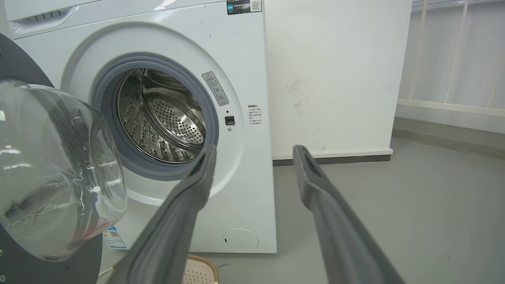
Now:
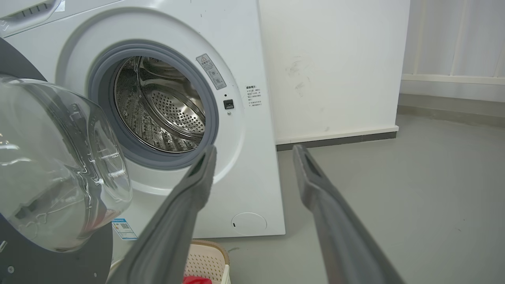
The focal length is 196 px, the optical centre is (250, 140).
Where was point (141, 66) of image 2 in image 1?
[145, 74]
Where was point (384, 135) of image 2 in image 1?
[378, 158]
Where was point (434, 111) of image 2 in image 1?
[428, 136]
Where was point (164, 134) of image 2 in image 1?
[162, 142]
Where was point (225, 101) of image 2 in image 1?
[226, 118]
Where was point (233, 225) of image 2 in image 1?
[225, 240]
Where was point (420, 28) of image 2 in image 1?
[416, 56]
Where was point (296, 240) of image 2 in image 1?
[288, 259]
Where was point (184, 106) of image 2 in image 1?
[184, 116]
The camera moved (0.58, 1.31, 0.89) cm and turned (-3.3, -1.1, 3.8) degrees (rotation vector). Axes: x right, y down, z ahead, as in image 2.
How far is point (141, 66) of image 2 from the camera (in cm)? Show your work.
Same point in image 1: (145, 74)
Lens distortion: small
With the camera's turn undone = (145, 74) rotated by (3.3, 1.1, -3.8) degrees = (143, 69)
Shift in y = 69 − 66 = 3 px, too small to triangulate
Depth ≈ 80.7 cm
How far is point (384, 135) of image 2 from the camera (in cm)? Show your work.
Same point in image 1: (378, 158)
Lens distortion: small
With the camera's turn undone = (378, 158) rotated by (3.3, 1.1, -3.8) degrees = (384, 138)
Shift in y = 138 − 135 = 3 px, too small to triangulate
Depth ≈ 109.1 cm
